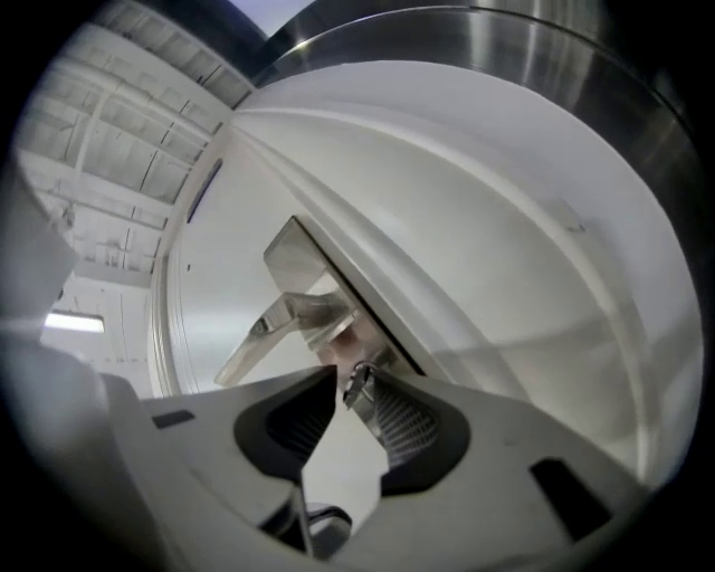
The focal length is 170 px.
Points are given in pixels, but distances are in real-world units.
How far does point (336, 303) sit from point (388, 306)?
44mm

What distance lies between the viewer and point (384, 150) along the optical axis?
0.103 meters

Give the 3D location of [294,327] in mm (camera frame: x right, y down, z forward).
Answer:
(-44, 32, 114)

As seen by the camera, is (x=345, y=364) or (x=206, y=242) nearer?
(x=345, y=364)

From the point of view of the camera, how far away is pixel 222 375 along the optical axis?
119 mm

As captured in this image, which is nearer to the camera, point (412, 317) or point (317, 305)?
point (412, 317)

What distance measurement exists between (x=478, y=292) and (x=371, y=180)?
103mm

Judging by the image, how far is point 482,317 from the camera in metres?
0.078

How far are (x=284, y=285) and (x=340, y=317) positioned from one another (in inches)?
3.41

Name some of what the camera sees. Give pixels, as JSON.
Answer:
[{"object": "key", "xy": [358, 385]}]

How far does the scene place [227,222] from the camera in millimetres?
298

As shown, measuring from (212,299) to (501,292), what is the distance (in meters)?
0.420

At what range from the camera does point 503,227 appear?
0.069m

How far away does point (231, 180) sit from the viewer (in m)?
0.343

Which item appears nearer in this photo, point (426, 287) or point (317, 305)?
point (426, 287)

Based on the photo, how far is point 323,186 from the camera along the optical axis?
14.1 cm

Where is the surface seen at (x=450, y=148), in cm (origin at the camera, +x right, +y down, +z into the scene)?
(5.9, -8.5, 8.0)

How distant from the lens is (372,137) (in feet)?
0.353
